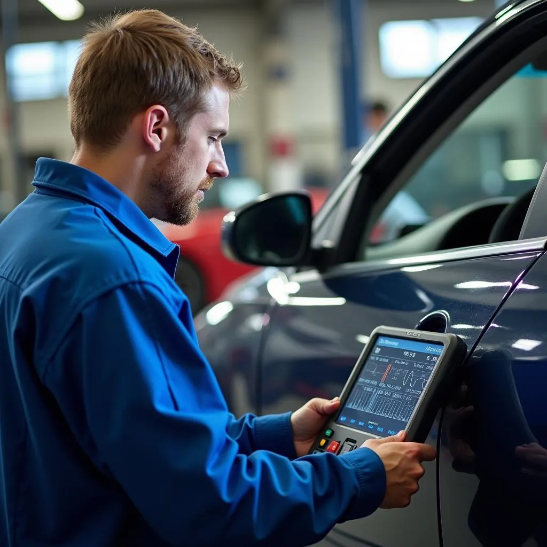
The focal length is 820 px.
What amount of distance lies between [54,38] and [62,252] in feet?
69.5

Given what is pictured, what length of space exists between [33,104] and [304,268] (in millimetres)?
20523

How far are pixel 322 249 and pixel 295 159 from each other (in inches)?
700

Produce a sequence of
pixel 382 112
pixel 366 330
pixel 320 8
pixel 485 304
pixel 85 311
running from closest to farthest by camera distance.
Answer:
1. pixel 85 311
2. pixel 485 304
3. pixel 366 330
4. pixel 382 112
5. pixel 320 8

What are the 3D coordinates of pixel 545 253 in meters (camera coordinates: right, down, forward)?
(0.45, -0.03, 1.35)

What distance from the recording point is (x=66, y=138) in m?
21.3

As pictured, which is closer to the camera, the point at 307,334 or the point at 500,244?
the point at 500,244

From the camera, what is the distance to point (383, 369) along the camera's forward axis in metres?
1.54

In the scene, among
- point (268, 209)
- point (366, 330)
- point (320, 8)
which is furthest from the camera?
point (320, 8)

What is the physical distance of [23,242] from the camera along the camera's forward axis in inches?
51.1

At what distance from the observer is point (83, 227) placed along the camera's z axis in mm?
1263

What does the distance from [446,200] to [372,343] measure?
1666 centimetres

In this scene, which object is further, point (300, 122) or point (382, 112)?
point (300, 122)

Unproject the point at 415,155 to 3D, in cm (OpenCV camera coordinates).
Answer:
(35, -29, 204)

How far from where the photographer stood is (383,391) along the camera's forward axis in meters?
1.50

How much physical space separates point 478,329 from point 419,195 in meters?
16.8

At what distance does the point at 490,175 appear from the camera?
18.5 meters

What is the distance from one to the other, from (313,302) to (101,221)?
0.90m

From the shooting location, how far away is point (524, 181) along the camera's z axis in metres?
3.41

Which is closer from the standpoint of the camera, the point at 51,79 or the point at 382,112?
the point at 382,112

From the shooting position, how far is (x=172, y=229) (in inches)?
368

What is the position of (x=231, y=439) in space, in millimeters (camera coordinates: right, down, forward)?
(-64, 255, 1262)

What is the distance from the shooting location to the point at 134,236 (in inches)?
52.5
